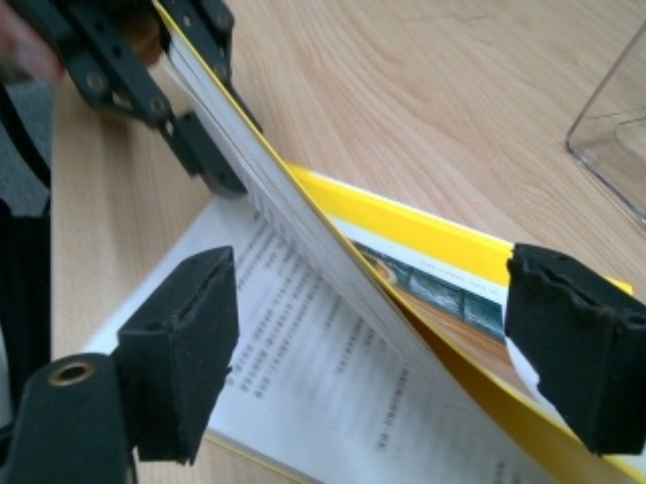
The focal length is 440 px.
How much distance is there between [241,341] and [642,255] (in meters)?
0.234

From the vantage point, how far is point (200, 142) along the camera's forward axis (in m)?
0.191

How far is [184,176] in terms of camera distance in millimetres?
261

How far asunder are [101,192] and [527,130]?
28.6cm

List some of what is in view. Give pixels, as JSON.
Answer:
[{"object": "lifted pages", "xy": [313, 220]}]

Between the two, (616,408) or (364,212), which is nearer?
(616,408)

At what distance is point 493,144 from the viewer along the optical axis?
0.987ft

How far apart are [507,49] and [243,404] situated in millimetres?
367

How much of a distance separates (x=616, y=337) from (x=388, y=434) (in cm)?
13.4

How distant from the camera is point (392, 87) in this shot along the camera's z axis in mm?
333

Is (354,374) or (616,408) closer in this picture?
(616,408)

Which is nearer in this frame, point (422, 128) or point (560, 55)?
point (422, 128)

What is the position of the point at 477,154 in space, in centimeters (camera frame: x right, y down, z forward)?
(10.4, -5.9, 29.3)

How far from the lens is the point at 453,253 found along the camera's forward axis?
0.240 meters

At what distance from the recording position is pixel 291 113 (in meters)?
0.305

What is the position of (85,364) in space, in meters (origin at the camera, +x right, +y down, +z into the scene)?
(-0.036, 0.019, 0.067)

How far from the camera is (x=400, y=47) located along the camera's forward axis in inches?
14.52

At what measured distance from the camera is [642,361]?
0.211ft
